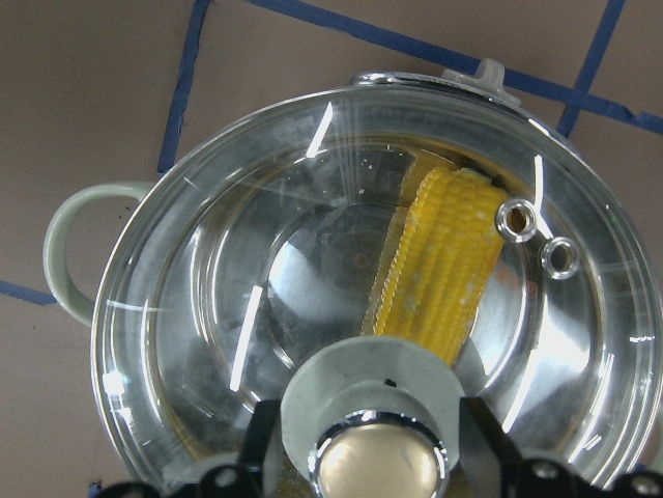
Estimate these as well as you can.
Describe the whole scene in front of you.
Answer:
A pot with a clear lid sits on a brown surface marked with strips of blue tape, and a yellow ear of corn can be seen inside it. The lid has a round knob on top, and a pale handle sticks out from the side of the pot. Dark gripper parts show along the bottom edge of the view.
Can you tell if the corn located at x=440, y=269 is closer to the camera than the spot at x=613, y=79? Yes or no?
Answer:
yes
Give me the range from the camera to the spot at x=24, y=209. Tell me briefly.
Answer:
The spot at x=24, y=209 is at a depth of 13.2 inches.
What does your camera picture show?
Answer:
It shows a top-down view of a covered pot with a yellow ear of corn visible through its clear lid.
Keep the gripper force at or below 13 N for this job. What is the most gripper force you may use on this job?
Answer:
I may use at most 13 N of gripper force.
The spot at x=507, y=107 or the knob located at x=379, y=467: which one is nearer the camera? Use a full sentence.
Answer:
Of the knob located at x=379, y=467 and the spot at x=507, y=107, the one nearer the lens is the knob located at x=379, y=467.
In this picture, how far from the camera is the lid located at x=207, y=311? Use a full sentence.
Answer:
The z-distance from the camera to the lid located at x=207, y=311 is 10.0 inches.
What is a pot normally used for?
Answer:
Cooking food.
